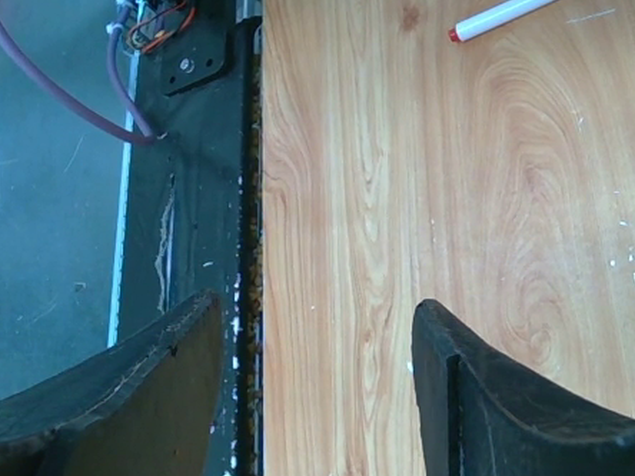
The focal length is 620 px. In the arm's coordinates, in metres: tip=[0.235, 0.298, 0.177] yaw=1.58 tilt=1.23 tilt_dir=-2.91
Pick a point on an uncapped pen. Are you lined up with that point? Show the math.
Uncapped pen: pixel (531, 3)
Spot straight below the gripper: (518, 358)
Offset right in the picture ≈ 0.025 m
Offset up in the picture ≈ 0.178 m
Picture right, in the arm's axes = (cos(yaw), sin(yaw)) = (cos(1.58), sin(1.58)) = (-0.009, 1.000)
Picture up, in the arm's axes = (-sin(yaw), cos(yaw)) = (-1.000, -0.009)
Move = offset right * picture right + offset up * picture up = 0.025 * (-0.009, 1.000) + 0.178 * (-1.000, -0.009) = (-0.178, 0.023) m
Target = tip + move = (0.235, 0.298) + (-0.178, 0.023) = (0.057, 0.321) m
Length of the move = sqrt((-0.178)^2 + 0.023^2) = 0.179 m
Lined up (within 0.02 m)? 0.179 >= 0.02, so no
